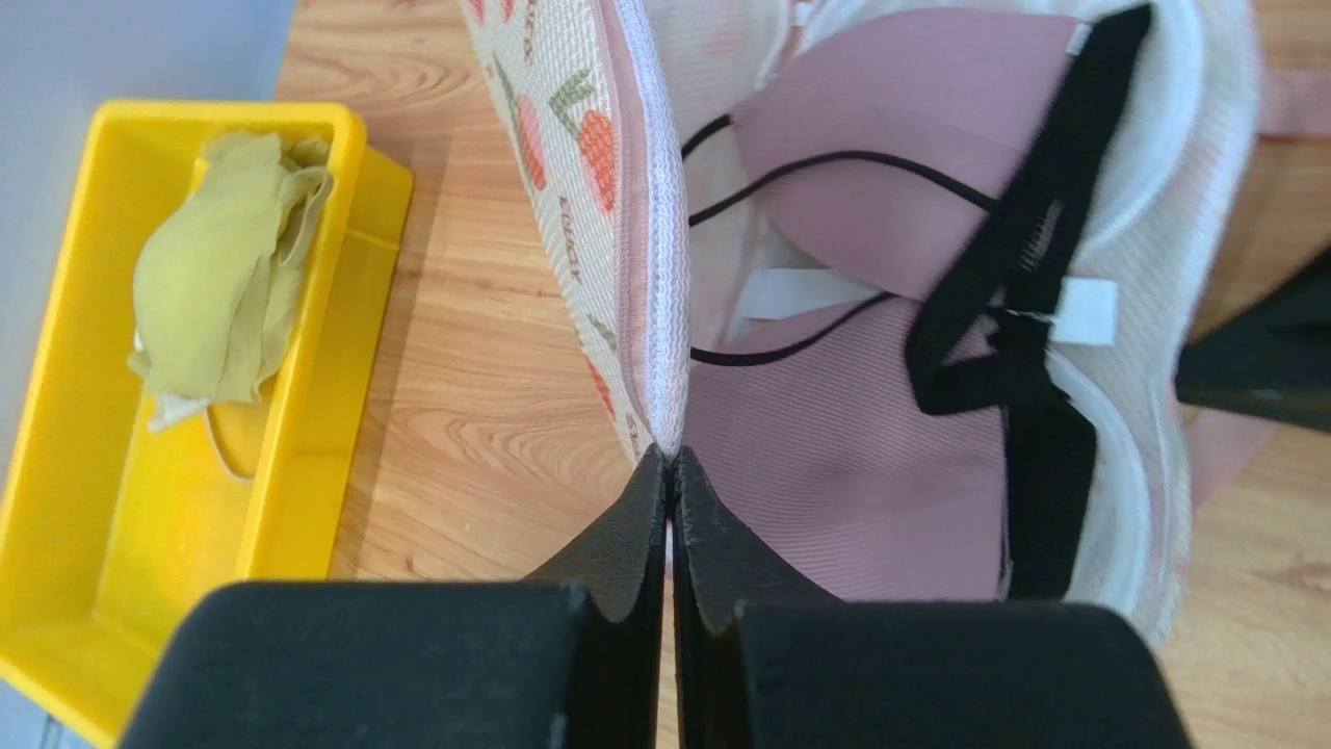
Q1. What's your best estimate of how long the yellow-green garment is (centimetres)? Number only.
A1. 16.8

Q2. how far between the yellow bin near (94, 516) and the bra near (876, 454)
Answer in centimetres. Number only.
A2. 53.6

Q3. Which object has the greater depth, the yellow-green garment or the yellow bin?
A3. yellow bin

